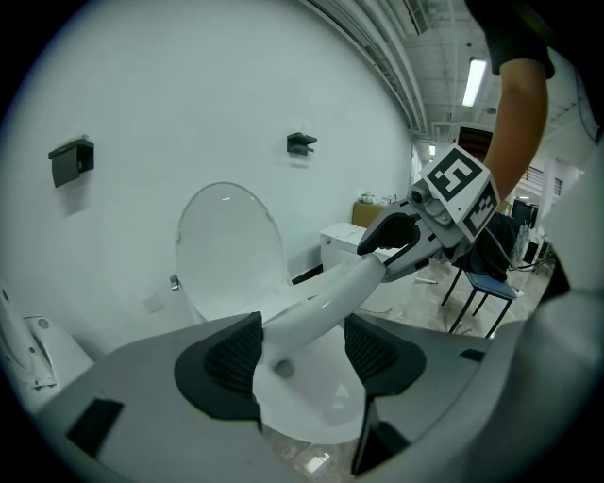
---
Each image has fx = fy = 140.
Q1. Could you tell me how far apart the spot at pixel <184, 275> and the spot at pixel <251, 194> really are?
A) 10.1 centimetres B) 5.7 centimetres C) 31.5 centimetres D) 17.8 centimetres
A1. C

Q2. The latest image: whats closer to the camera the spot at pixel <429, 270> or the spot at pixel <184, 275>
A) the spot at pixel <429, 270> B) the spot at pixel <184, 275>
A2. B

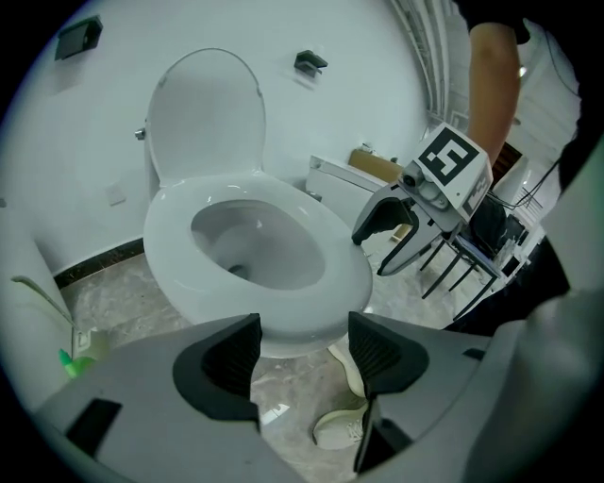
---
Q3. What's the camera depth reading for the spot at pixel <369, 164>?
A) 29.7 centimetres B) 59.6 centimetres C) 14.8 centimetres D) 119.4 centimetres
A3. D

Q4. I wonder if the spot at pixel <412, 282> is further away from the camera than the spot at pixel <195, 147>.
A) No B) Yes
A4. B

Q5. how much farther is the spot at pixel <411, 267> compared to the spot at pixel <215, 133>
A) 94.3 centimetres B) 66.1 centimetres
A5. B

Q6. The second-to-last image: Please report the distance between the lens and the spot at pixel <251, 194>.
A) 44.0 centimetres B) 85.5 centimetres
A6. A

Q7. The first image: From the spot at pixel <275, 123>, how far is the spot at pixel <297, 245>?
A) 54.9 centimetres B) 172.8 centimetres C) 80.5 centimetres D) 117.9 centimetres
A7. C

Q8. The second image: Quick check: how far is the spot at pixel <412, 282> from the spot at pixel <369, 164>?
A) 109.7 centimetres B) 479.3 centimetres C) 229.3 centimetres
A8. A

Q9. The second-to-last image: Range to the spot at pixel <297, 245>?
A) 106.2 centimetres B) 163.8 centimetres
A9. A

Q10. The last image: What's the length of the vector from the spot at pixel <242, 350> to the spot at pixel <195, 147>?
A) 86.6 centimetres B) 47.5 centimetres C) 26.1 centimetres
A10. B

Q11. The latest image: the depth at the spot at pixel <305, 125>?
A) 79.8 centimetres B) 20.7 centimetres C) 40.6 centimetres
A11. A

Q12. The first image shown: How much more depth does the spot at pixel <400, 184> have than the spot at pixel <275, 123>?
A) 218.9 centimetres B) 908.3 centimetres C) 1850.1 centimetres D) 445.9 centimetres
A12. A

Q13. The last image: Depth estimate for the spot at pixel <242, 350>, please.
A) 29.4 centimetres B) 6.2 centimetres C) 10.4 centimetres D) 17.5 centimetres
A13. B

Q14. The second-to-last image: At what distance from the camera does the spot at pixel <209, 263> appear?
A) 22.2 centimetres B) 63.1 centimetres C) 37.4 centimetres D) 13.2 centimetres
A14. C

